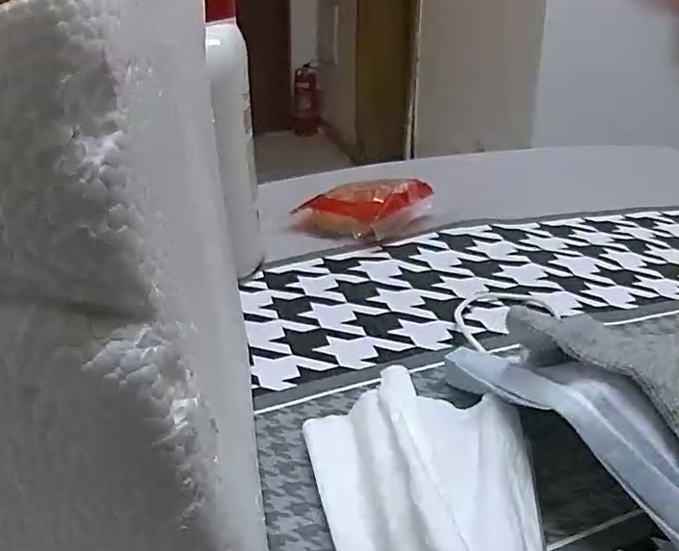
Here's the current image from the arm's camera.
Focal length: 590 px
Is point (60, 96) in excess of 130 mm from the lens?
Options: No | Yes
No
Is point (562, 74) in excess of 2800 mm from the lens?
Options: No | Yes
No
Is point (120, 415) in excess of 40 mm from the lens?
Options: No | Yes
Yes
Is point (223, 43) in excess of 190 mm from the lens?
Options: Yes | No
Yes
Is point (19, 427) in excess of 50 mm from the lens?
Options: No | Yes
Yes
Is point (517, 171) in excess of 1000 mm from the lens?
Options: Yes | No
No
